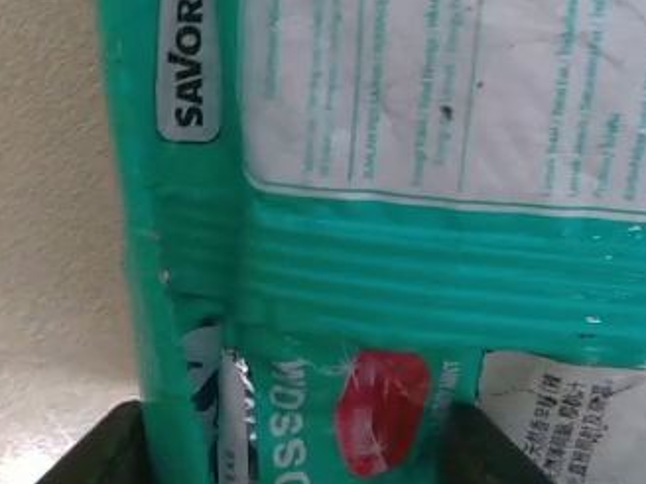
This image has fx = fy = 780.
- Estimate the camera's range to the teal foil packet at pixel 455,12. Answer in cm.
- 7.2 cm
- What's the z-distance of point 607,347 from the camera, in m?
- 0.086 m
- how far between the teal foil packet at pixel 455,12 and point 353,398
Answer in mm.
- 43 mm
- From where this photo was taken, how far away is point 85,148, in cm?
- 9.7 cm
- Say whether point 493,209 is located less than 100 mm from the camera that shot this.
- yes
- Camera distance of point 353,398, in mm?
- 87 mm
